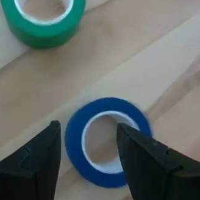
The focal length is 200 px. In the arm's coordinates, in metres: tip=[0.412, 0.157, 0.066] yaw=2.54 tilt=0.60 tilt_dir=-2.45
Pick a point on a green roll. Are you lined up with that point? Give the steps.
Green roll: at (43, 12)
Going straight down, the gripper lands at: (73, 133)
Gap right in the image ~ -0.027 m
Gap up in the image ~ 0.115 m
Image right, in the arm's axes = (cos(yaw), sin(yaw)) = (cos(2.54), sin(2.54)) = (-0.824, 0.566)
Image up, in the arm's axes = (-sin(yaw), cos(yaw)) = (-0.566, -0.824)
Move = gap right * image right + gap up * image up = -0.027 * (-0.824, 0.566) + 0.115 * (-0.566, -0.824) = (-0.043, -0.110) m
New position = tip + move = (0.412, 0.157) + (-0.043, -0.110) = (0.369, 0.047) m
Length of the move = sqrt((-0.043)**2 + (-0.110)**2) = 0.118 m
Lined up (within 0.02 m)? 0.118 >= 0.02, so no
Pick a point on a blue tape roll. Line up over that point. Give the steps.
Blue tape roll: at (110, 105)
Going straight down, the gripper lands at: (73, 133)
Gap right in the image ~ 0.030 m
Gap up in the image ~ 0.023 m
Image right, in the arm's axes = (cos(yaw), sin(yaw)) = (cos(2.54), sin(2.54)) = (-0.824, 0.566)
Image up, in the arm's axes = (-sin(yaw), cos(yaw)) = (-0.566, -0.824)
Move = gap right * image right + gap up * image up = 0.030 * (-0.824, 0.566) + 0.023 * (-0.566, -0.824) = (-0.038, -0.002) m
New position = tip + move = (0.412, 0.157) + (-0.038, -0.002) = (0.374, 0.155) m
Length of the move = sqrt((-0.038)**2 + (-0.002)**2) = 0.038 m
Lined up before moving (within 0.02 m)? 0.038 >= 0.02, so no
